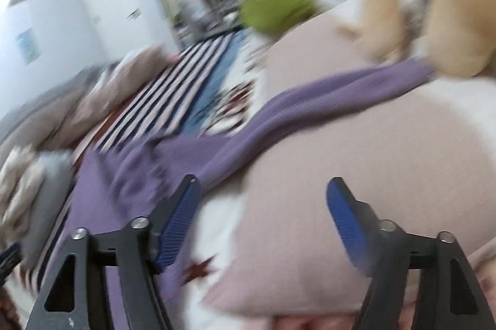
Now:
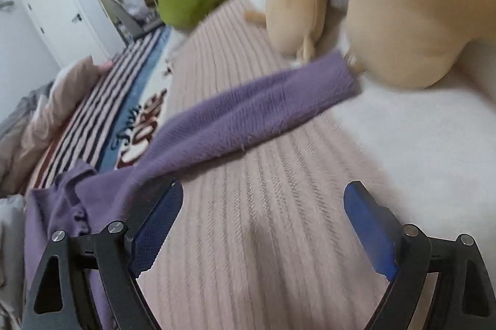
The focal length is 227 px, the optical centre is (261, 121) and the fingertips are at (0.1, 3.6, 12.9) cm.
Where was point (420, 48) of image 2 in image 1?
[469, 52]
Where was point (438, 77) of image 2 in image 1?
[479, 70]
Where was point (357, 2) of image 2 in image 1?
[434, 25]
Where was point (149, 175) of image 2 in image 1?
[270, 127]
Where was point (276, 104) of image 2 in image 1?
[378, 84]
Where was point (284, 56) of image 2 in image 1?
[373, 58]
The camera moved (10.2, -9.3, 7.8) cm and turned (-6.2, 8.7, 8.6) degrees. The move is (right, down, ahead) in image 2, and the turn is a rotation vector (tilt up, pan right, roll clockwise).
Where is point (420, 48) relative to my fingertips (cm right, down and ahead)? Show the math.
Match in image 1: (469, 52)
Lens distortion: too large to triangulate
Estimated depth ≈ 14.2 cm
Right of the camera ≈ 12.8 cm
Down from the camera ≈ -5.9 cm
Offset = (right, down, depth) - fingertips = (12.8, -5.9, 14.2) - (0.1, 3.6, 12.9) = (12.7, -9.5, 1.3) cm
Between the fingers? no
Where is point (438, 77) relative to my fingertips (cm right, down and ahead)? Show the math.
Match in image 1: (479, 70)
Lens distortion: too large to triangulate
Estimated depth ≈ 14.1 cm
Right of the camera ≈ 14.6 cm
Down from the camera ≈ -3.6 cm
Offset = (right, down, depth) - fingertips = (14.6, -3.6, 14.1) - (0.1, 3.6, 12.9) = (14.5, -7.2, 1.2) cm
Between the fingers? no
